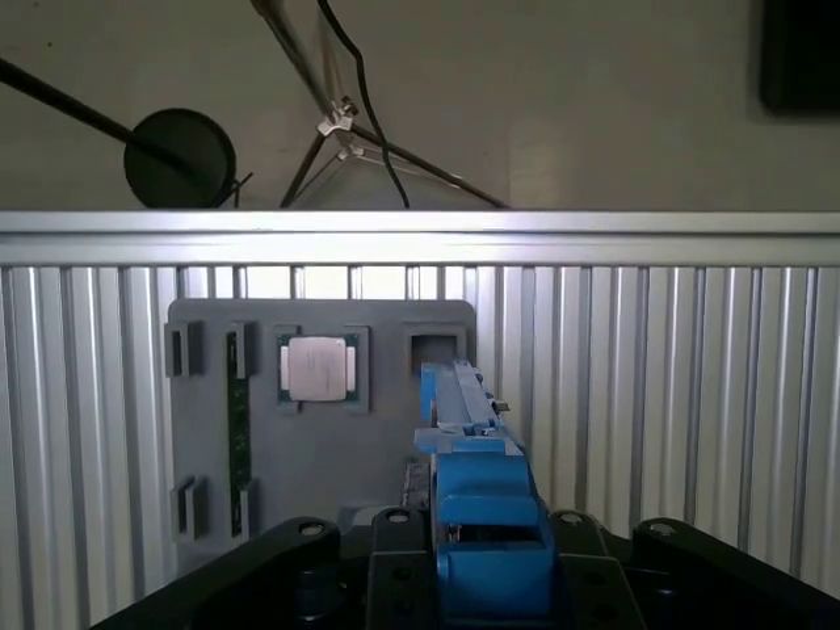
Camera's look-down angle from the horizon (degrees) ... 88
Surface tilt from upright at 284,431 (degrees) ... 89
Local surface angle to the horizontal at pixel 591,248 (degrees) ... 0
